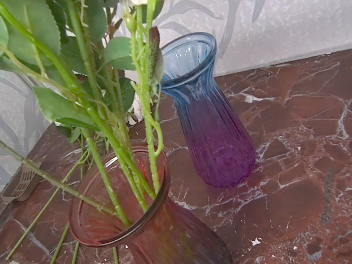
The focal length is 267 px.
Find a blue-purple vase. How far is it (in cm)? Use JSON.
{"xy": [210, 125], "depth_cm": 37.6}
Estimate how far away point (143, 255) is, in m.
0.257
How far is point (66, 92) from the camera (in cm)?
17.5
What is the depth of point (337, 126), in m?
0.447
